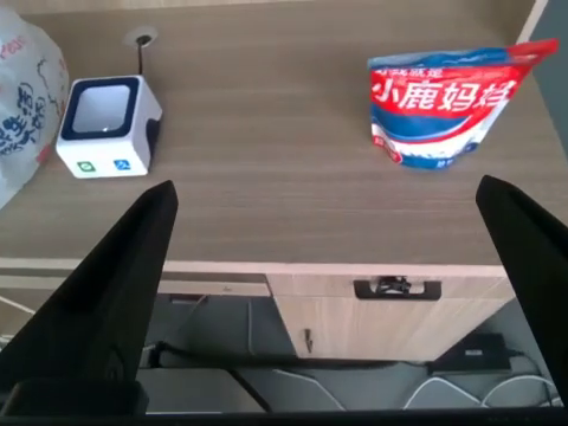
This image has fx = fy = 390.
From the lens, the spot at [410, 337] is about 72.7 cm away.
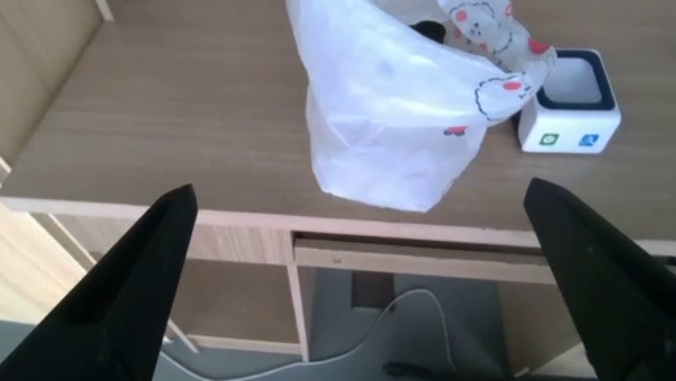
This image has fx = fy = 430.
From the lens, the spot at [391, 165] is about 41.8 cm away.
